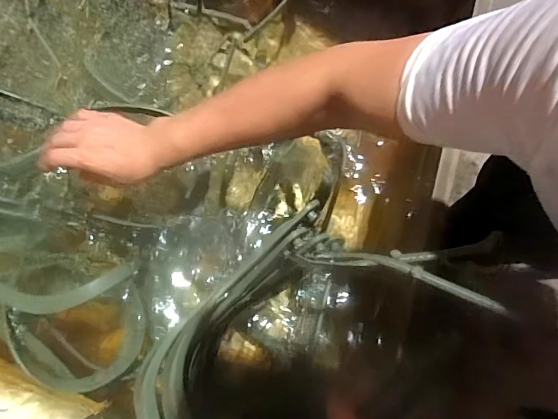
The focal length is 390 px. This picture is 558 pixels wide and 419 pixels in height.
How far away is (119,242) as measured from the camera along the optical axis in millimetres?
505

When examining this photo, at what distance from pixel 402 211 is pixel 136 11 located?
1.633 feet

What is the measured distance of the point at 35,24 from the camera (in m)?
0.57

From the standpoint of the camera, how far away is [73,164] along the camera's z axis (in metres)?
0.39

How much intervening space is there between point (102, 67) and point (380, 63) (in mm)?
412

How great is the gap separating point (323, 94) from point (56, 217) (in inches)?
15.86

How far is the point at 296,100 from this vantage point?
0.36 metres

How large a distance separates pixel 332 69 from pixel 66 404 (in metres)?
0.46

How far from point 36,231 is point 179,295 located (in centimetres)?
23.9

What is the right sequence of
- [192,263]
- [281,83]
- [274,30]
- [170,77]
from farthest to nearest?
[274,30] > [170,77] > [192,263] > [281,83]

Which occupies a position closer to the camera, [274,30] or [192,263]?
[192,263]

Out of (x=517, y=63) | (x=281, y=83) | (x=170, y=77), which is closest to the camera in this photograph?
(x=517, y=63)

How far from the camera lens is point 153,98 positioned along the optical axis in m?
0.56

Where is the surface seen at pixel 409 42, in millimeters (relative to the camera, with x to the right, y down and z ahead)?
(100, -129, 328)

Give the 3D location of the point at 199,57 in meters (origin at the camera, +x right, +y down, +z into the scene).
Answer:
(-0.125, -0.230, 0.605)

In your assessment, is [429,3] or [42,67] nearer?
[42,67]

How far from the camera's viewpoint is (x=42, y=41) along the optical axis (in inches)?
22.29

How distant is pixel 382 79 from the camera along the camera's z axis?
33.6cm

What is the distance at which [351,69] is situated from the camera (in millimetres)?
338

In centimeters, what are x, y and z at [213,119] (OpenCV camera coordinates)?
(-6.4, -8.5, 37.6)

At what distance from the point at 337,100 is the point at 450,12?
1.805 ft

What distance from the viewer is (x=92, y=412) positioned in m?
0.43
